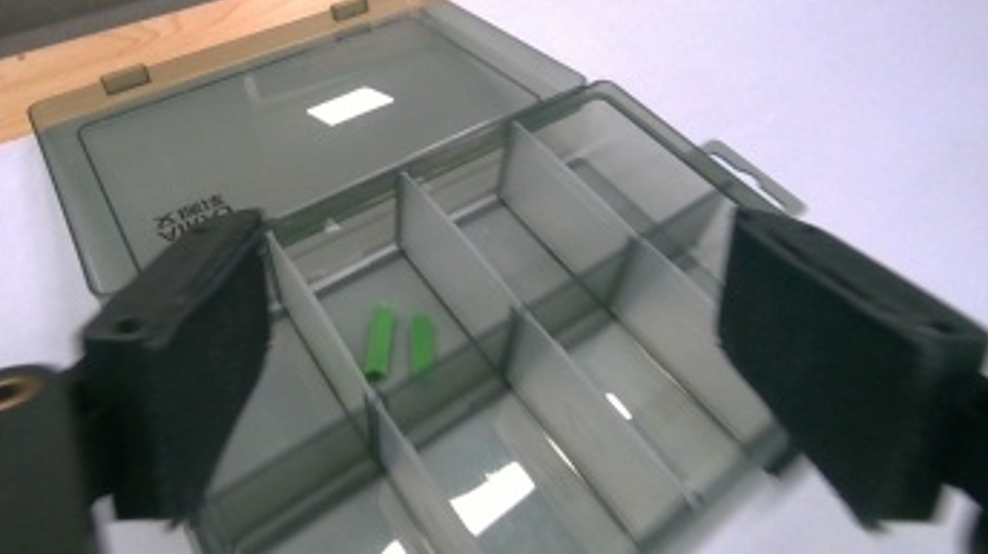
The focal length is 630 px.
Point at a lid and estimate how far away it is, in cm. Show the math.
Pixel: (274, 116)
Edge pixels: (61, 203), (476, 20)
Span in pixels = √((476 − 61)² + (203 − 20)²) = 454 px
Physical span ≈ 20.0 cm
Distance = focal length × physical span / span in pixels = 630 × 20.0 / 454 = 27.8 cm
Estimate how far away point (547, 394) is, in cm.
18.3
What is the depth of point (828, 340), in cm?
7.4
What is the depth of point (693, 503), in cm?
14.4
